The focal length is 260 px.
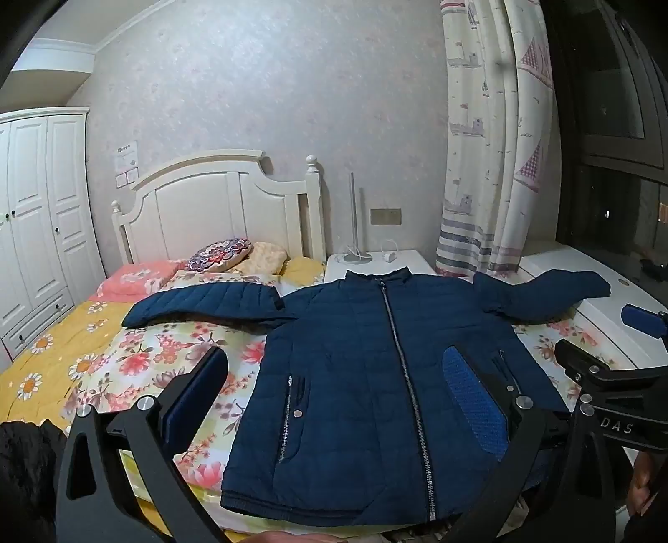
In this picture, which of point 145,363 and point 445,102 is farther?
point 445,102

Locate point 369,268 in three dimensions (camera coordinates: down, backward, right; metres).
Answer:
(-0.038, -1.273, 0.162)

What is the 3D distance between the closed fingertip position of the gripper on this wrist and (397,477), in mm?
242

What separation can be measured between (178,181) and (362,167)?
111.0 cm

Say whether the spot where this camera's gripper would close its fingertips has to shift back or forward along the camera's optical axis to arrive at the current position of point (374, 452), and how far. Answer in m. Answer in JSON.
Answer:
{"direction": "forward", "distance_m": 0.141}

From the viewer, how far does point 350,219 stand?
56.24 inches

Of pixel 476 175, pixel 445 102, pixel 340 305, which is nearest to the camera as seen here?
pixel 340 305

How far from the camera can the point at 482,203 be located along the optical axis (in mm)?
966

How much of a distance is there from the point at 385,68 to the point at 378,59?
0.070m

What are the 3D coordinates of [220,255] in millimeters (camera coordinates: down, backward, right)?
(-103, -1143, -557)

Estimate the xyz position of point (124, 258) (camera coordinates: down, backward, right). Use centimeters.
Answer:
(-13.6, -148.7, -163.7)

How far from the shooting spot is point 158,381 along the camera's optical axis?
36.2 centimetres

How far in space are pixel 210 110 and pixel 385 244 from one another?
1349 mm

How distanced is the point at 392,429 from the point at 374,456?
0.051 m

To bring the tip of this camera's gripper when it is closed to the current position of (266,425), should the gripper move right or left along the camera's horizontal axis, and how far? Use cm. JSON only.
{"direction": "left", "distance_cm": 10.3}

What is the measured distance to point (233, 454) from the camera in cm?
26.2

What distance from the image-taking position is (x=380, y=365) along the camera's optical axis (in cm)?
42.8

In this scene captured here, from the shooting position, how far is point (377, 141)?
49.30 inches

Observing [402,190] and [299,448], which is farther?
[402,190]

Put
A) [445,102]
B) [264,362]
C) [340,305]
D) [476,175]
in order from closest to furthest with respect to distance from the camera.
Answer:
[264,362]
[340,305]
[476,175]
[445,102]

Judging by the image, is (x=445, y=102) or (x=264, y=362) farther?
(x=445, y=102)

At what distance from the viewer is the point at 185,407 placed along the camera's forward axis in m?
0.068

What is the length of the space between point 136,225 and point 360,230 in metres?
1.572

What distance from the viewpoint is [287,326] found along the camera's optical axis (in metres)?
0.554

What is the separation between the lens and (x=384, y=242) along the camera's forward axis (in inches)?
58.17

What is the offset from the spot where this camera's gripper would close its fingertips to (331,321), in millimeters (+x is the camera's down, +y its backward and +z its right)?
(67, -441, -11)

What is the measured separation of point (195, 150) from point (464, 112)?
4.925 feet
